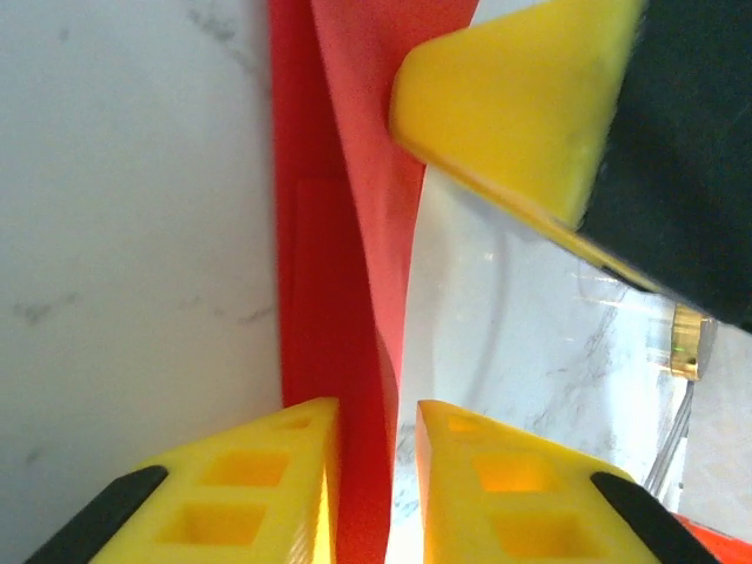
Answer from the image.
**Question:** Does the extended centerline of the gripper come within 2.7 centimeters of the red paper sheet seen at column 348, row 187? Reply YES or NO.
**Answer:** NO

